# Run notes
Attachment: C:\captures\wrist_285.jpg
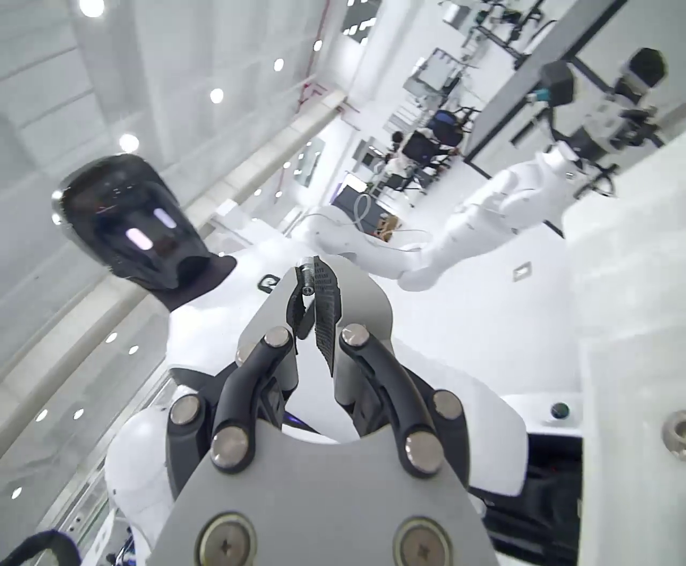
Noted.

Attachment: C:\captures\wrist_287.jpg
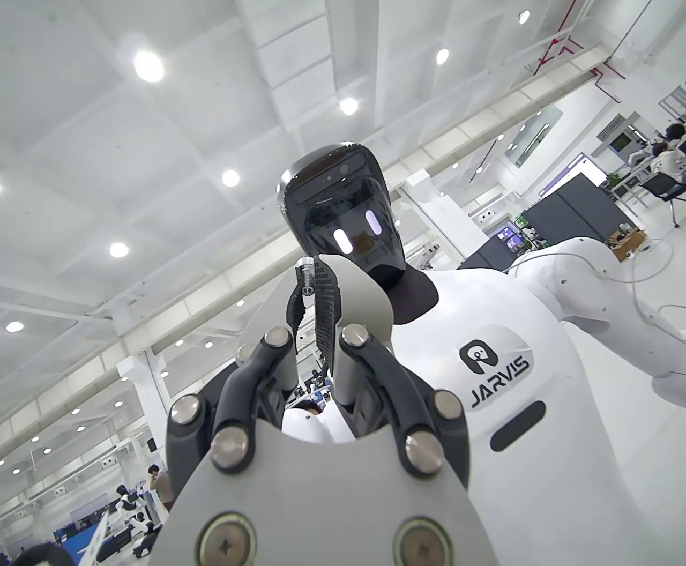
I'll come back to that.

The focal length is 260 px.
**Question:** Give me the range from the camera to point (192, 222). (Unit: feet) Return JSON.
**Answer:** {"value_ft": 12.6}

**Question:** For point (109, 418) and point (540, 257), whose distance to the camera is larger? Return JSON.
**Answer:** {"value": "point (109, 418)"}

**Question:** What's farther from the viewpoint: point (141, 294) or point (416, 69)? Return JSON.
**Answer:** {"value": "point (141, 294)"}

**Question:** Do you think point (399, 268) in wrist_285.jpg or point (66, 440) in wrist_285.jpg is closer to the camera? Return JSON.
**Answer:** {"value": "point (399, 268) in wrist_285.jpg"}

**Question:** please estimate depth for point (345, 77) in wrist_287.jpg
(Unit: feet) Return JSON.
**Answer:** {"value_ft": 10.7}

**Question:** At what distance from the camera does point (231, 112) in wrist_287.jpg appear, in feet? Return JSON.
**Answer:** {"value_ft": 9.5}

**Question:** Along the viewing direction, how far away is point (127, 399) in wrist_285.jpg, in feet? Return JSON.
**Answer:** {"value_ft": 15.9}

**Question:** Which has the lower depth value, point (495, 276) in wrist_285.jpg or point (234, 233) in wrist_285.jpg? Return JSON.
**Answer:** {"value": "point (495, 276) in wrist_285.jpg"}

